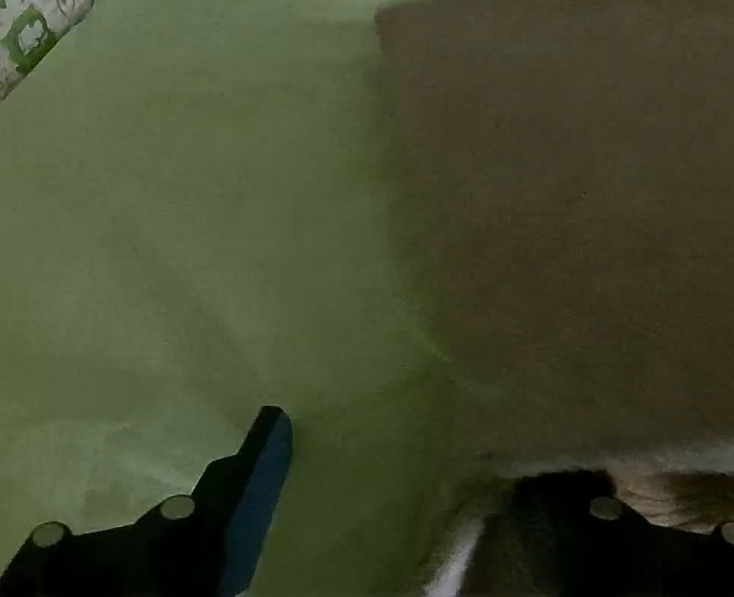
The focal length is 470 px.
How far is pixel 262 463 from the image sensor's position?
9.6 centimetres

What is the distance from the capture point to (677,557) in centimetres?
5.8

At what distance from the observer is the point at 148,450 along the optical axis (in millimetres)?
121

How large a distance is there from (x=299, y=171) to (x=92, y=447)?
113 mm

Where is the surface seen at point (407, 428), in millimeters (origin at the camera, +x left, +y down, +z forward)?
(-10, 32, 111)

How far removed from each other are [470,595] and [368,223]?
0.104 m

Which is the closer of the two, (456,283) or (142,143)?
(456,283)

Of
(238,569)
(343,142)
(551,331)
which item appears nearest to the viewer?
(238,569)

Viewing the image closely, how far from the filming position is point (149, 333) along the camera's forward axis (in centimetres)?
13.3

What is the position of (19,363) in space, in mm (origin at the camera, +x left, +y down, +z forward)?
(133, 25, 139)

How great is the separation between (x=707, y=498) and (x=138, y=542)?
0.405 feet

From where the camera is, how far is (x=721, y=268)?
8.7 centimetres

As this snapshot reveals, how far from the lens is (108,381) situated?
0.130m

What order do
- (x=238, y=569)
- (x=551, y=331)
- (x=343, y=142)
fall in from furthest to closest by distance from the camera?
(x=343, y=142), (x=551, y=331), (x=238, y=569)

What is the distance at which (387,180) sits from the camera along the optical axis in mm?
139

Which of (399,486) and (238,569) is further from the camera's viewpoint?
(399,486)

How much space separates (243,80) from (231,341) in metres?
0.108

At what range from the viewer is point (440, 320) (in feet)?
0.384

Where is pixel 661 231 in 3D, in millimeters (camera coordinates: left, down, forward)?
(-72, -16, 96)

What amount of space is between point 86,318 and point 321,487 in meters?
0.099

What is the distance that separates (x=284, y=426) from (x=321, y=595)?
44 millimetres

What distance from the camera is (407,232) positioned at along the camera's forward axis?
130 mm
